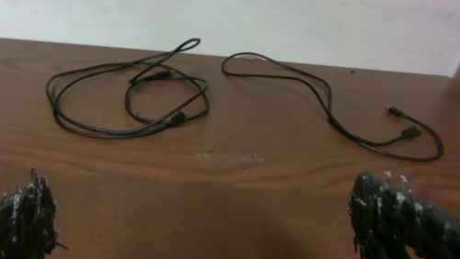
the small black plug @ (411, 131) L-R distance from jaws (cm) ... 29.4 to the right
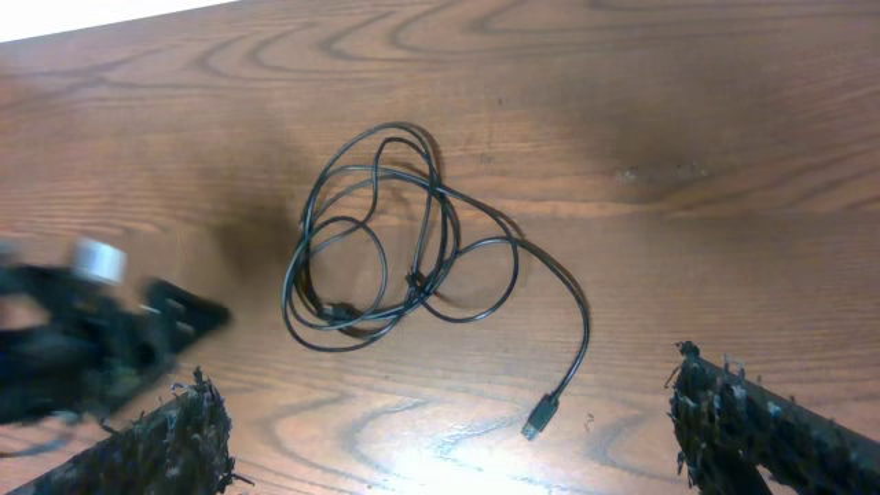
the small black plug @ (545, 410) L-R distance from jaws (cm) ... 9.7 to the right
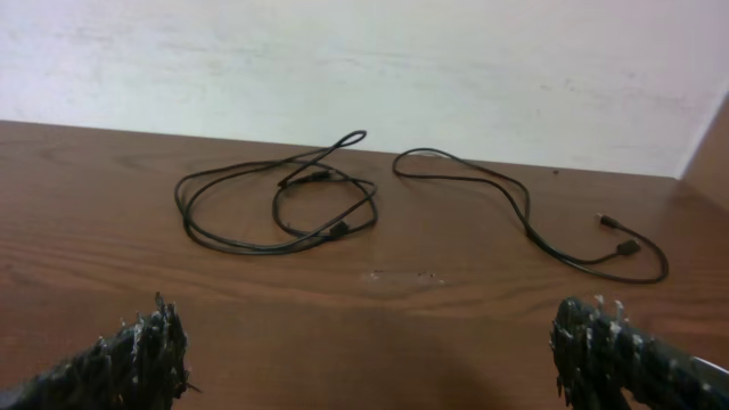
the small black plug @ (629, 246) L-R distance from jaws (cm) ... 29.4 to the right
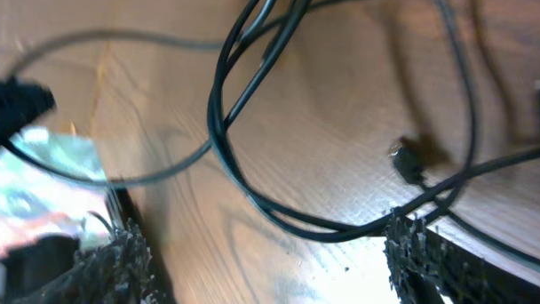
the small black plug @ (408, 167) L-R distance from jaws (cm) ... 8.9 to the right
